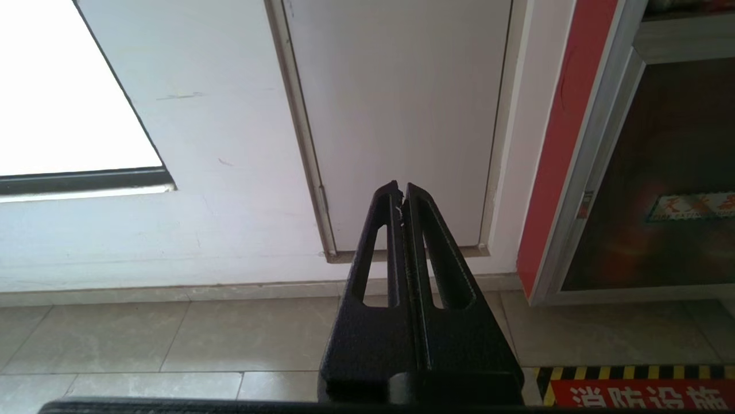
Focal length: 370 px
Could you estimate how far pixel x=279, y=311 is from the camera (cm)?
Approximately 140.2 centimeters.
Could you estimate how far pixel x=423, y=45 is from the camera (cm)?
Approximately 87.1 centimeters.
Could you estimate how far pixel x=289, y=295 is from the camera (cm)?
Approximately 144.2 centimeters.
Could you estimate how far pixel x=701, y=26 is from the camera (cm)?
Approximately 63.0 centimeters.
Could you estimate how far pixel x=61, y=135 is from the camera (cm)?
Approximately 112.5 centimeters.
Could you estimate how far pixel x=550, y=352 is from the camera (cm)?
Approximately 118.7 centimeters.
